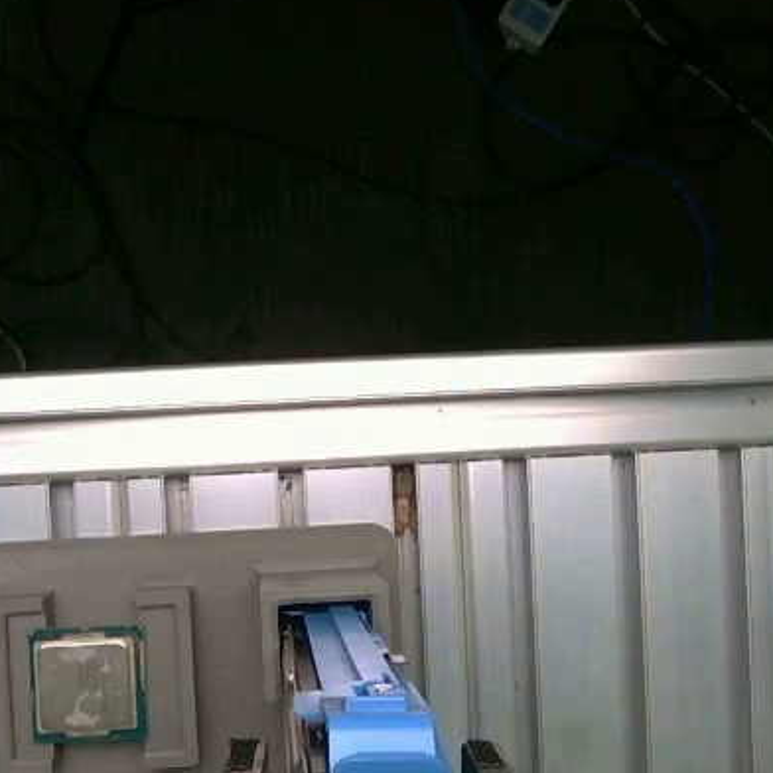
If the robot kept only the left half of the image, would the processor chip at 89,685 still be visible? yes
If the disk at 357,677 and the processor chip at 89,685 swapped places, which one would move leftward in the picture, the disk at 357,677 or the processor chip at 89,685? the disk
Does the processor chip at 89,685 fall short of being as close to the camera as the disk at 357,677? yes
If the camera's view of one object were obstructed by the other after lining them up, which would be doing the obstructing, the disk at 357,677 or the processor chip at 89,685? the disk
